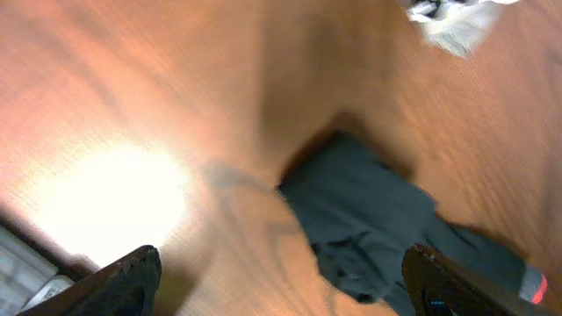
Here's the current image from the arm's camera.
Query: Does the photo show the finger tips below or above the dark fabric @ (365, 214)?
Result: The finger tips appear below the dark fabric @ (365, 214) in the photo.
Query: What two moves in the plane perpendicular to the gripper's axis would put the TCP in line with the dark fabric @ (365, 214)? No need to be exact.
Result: To line the gripper up with the dark fabric @ (365, 214) in its own frame, it should move 88 mm right and 115 mm down.
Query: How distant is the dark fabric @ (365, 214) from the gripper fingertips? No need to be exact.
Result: The fingertips are 227 mm from the dark fabric @ (365, 214).
